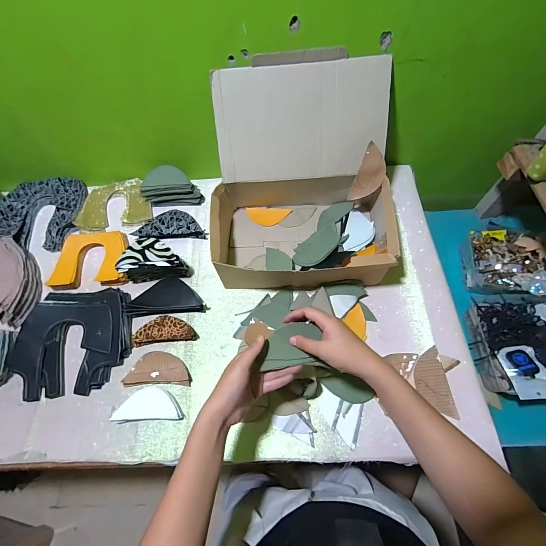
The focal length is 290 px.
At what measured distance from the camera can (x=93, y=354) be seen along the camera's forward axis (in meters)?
0.535

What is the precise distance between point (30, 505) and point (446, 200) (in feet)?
5.480

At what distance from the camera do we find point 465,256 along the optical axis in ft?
2.341

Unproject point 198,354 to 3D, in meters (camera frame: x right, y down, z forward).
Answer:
(-0.139, 0.151, 0.547)

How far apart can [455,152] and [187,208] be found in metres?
0.637

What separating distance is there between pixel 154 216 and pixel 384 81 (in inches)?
21.30

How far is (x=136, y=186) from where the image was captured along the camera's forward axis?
0.702 meters

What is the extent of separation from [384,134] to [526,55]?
0.260 metres

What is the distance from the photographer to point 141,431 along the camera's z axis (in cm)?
49.1

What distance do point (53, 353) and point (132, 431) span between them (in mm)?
215

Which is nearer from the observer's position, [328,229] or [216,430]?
[216,430]

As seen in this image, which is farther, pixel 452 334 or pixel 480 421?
pixel 452 334

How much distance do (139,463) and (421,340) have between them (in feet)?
1.686

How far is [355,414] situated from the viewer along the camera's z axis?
1.587 ft

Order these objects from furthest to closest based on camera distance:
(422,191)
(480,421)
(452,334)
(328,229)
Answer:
(422,191)
(328,229)
(452,334)
(480,421)

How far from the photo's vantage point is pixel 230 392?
0.360 metres

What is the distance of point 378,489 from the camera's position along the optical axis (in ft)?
1.567

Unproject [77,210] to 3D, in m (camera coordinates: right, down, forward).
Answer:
(-0.453, -0.145, 0.679)

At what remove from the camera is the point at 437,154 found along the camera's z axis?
26.89 inches

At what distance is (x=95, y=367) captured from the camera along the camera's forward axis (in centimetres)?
53.0

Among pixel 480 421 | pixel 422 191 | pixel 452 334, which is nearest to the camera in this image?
pixel 480 421

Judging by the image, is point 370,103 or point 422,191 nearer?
point 370,103

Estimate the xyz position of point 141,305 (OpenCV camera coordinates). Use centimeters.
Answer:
(-25.7, 6.3, 57.2)
